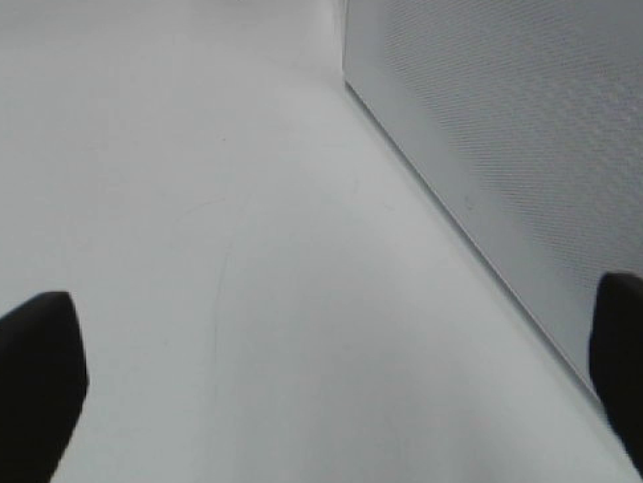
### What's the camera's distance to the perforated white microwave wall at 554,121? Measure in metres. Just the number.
0.319

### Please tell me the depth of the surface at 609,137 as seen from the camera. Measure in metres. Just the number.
0.291

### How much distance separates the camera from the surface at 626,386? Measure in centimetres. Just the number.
11.2

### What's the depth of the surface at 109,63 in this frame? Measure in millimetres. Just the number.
545

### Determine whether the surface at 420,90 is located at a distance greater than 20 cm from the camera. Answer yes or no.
Yes.

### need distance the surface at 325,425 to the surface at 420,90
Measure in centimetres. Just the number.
21.6

